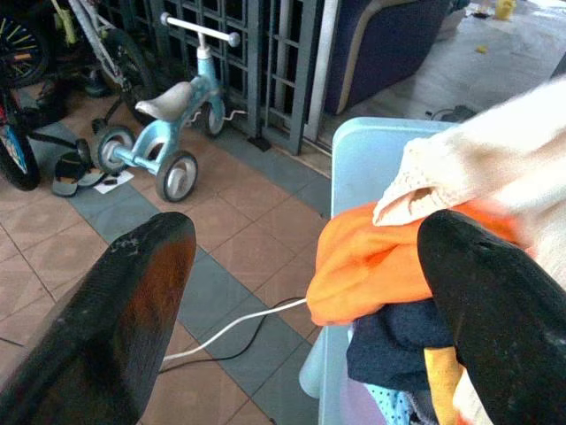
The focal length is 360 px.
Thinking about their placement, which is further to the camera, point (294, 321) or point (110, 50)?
point (110, 50)

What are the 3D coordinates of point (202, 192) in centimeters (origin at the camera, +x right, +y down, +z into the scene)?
(-28.2, -6.8, 122.3)

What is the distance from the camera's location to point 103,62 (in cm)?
139.5

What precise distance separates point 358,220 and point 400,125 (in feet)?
0.612

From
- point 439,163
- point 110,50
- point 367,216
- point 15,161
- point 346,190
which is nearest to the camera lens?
point 439,163

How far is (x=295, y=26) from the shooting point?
3.846ft

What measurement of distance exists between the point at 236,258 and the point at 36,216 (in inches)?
25.39

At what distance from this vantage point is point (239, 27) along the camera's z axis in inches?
48.21

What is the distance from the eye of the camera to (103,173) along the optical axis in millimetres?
1238

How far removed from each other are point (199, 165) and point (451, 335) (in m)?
1.298

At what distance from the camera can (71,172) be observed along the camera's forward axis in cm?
121.8

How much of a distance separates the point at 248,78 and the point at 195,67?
13.98 inches

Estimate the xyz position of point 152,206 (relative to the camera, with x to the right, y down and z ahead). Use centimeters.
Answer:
(-43.4, -1.9, 117.7)

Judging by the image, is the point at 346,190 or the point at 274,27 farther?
the point at 274,27

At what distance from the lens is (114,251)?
0.074 metres

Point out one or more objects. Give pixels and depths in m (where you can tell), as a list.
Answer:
- white cable [228, 327]
- dark blue garment [398, 340]: 0.224 m
- orange garment [371, 266]: 0.243 m

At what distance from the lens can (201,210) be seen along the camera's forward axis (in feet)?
3.838

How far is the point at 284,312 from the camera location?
0.958 metres
